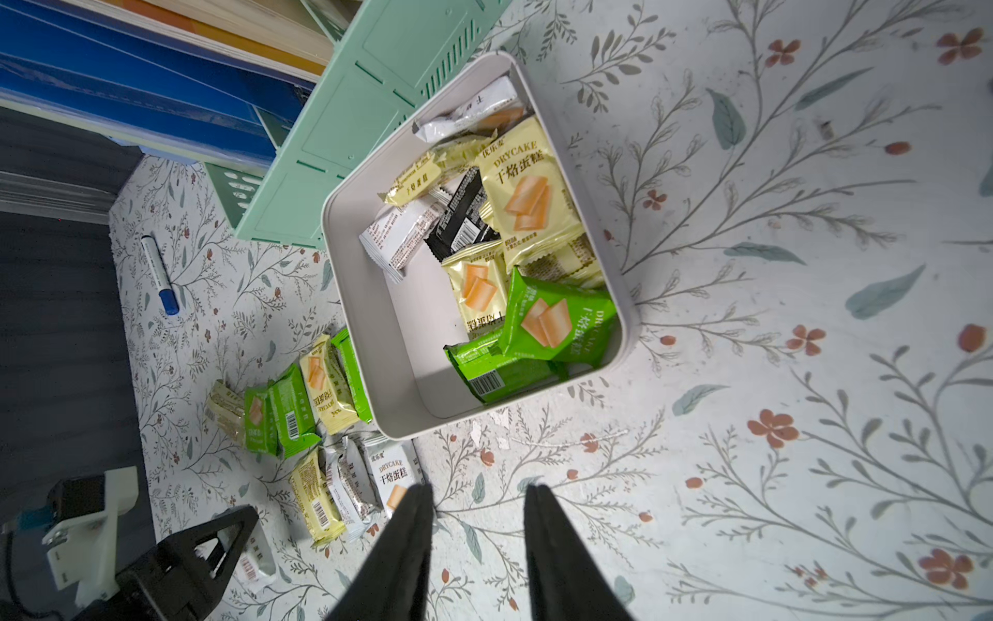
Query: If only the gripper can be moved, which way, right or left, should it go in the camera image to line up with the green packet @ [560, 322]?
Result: right
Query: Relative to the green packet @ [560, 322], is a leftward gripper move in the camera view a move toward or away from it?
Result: away from
